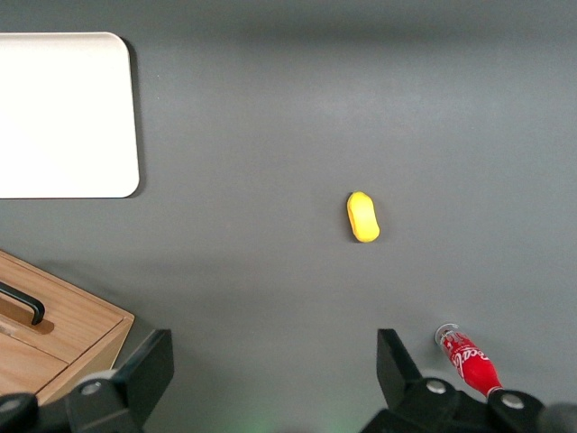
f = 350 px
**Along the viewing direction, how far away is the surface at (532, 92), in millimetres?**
approximately 571 millimetres

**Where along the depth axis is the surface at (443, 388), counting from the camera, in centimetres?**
approximately 9.1 centimetres

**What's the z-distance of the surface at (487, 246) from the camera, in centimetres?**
approximately 61.9 centimetres

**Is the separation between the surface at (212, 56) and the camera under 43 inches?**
yes

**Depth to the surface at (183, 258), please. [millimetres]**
approximately 624 millimetres

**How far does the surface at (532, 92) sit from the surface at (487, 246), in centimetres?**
approximately 26.9 centimetres

